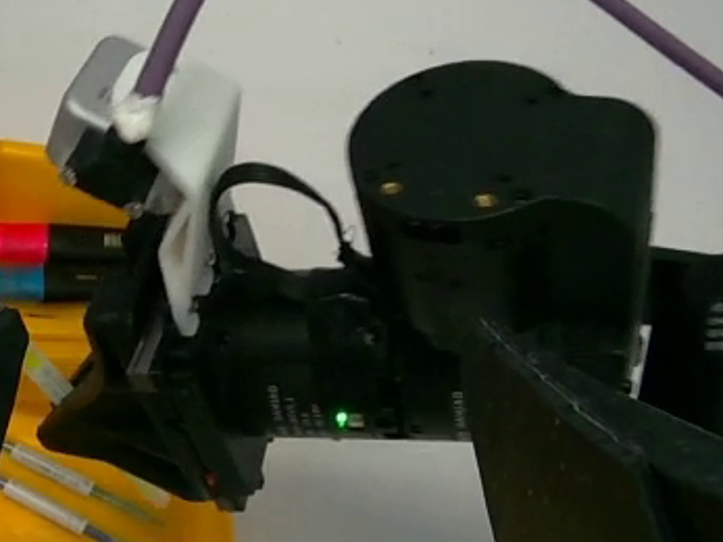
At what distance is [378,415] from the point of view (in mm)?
255

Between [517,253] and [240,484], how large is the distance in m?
0.143

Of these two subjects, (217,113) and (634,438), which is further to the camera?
(217,113)

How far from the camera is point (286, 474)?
1.583 ft

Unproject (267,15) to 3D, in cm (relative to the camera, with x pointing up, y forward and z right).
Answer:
(20.8, 65.7, -7.7)

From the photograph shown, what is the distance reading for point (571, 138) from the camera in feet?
0.611

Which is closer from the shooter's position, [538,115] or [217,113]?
[538,115]

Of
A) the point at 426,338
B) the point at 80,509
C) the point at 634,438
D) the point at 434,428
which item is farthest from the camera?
the point at 80,509

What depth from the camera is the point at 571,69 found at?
73.4cm

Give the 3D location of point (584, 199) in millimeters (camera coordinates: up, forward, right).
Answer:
(15, 176, 46)

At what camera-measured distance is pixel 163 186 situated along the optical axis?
0.217 m

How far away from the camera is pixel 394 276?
0.208m

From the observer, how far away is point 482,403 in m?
0.140

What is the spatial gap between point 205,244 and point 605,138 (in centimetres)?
11.4

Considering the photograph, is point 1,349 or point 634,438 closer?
point 634,438

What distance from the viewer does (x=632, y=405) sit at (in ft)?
0.345

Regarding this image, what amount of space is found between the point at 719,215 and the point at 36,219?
535mm

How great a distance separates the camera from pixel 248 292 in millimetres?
261

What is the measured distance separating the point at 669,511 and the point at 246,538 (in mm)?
412

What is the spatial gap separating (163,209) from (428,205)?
0.079 meters

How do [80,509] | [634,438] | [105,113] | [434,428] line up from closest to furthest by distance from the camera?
[634,438], [105,113], [434,428], [80,509]

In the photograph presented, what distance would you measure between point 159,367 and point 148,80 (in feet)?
0.269

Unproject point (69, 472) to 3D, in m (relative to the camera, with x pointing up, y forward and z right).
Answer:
(-0.110, 0.434, -0.158)
